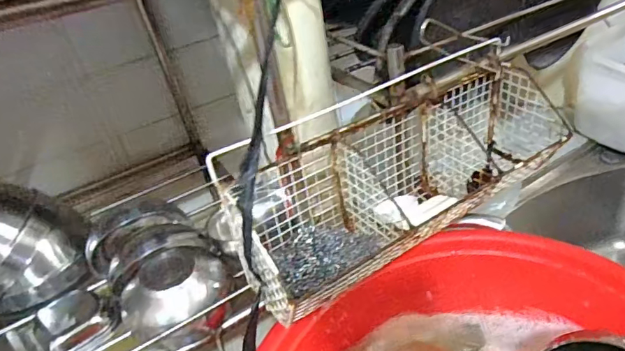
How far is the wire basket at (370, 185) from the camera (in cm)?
48.7
